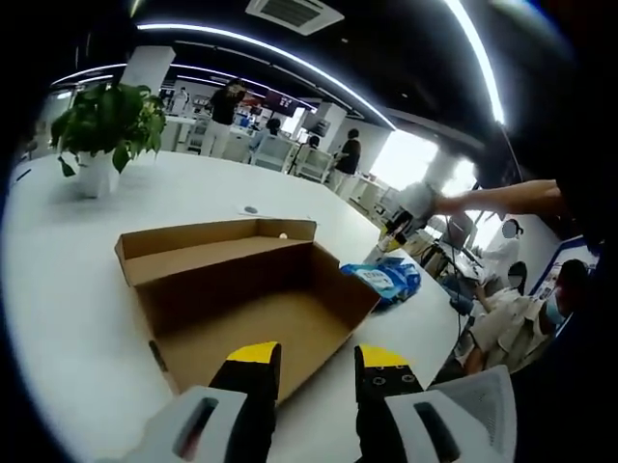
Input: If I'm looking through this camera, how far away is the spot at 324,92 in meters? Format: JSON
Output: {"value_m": 4.07}
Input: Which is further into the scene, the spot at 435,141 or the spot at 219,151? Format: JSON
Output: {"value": "spot at 435,141"}
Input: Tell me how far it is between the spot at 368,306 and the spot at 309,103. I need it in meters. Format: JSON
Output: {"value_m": 6.65}
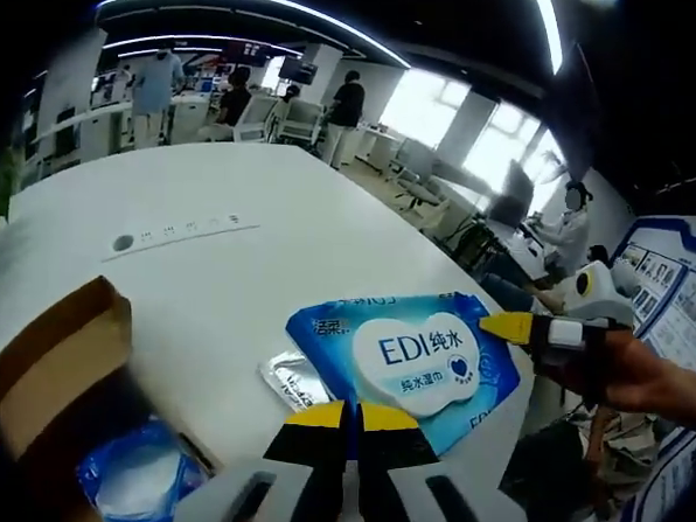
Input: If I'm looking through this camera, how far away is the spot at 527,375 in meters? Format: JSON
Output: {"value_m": 0.37}
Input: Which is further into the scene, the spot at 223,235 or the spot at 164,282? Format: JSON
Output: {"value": "spot at 223,235"}
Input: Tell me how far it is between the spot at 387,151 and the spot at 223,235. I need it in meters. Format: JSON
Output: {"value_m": 4.08}
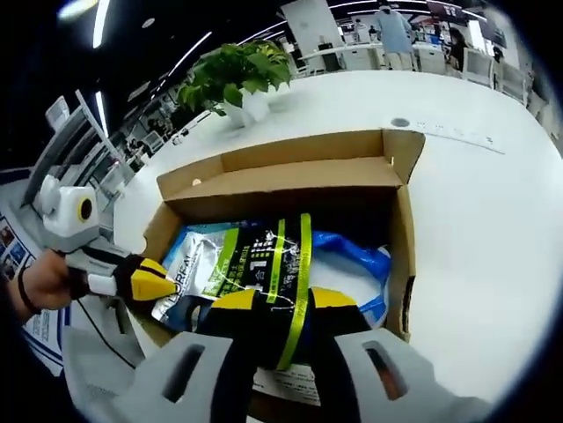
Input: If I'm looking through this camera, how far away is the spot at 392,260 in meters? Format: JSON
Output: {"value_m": 0.10}
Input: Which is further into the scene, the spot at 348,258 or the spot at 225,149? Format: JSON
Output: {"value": "spot at 225,149"}
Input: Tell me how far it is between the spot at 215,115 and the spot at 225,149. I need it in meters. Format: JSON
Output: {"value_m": 0.67}
